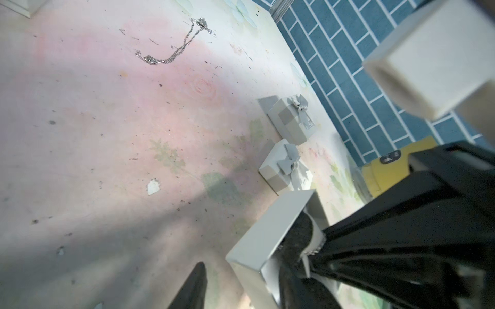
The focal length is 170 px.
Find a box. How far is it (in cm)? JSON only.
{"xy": [291, 119], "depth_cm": 27.1}
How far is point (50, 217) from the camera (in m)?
0.097
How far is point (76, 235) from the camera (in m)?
0.100
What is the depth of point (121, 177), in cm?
12.6
